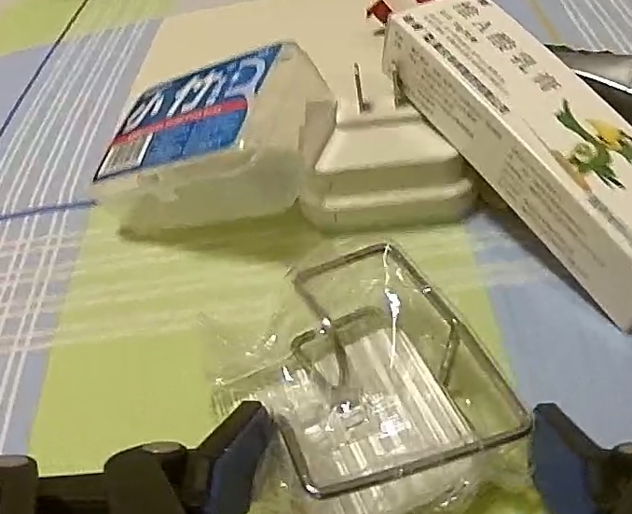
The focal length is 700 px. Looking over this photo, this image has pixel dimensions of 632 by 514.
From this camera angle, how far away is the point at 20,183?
0.300m

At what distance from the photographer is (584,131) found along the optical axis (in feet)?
0.644

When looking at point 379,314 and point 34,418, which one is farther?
point 34,418

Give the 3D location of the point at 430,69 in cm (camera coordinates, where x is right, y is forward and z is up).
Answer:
(3.6, 21.6, 6.0)

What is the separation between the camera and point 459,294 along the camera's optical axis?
0.699 ft

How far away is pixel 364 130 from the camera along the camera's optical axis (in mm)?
238

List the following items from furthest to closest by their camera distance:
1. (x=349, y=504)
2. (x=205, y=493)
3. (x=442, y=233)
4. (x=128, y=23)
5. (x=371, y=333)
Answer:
1. (x=128, y=23)
2. (x=442, y=233)
3. (x=371, y=333)
4. (x=349, y=504)
5. (x=205, y=493)

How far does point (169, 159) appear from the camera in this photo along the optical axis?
0.221m

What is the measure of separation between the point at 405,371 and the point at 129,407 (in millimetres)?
89

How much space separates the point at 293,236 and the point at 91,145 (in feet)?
0.408

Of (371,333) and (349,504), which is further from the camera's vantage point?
(371,333)

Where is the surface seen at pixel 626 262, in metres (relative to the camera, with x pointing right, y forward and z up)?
(0.084, 0.177, -0.002)

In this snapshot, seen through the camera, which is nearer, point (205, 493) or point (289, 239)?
point (205, 493)

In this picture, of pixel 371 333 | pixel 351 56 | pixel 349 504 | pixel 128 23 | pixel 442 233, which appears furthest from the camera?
pixel 128 23

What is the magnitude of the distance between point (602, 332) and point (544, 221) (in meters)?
0.037

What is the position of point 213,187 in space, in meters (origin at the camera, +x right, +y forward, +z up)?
(-0.033, 0.220, 0.022)

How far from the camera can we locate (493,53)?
213 mm

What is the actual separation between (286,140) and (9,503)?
0.513 ft

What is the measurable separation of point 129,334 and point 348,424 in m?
0.099

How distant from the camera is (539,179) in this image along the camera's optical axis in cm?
19.3

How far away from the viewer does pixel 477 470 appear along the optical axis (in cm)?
14.5

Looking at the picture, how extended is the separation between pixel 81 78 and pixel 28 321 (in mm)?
174

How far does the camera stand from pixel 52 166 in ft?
0.995
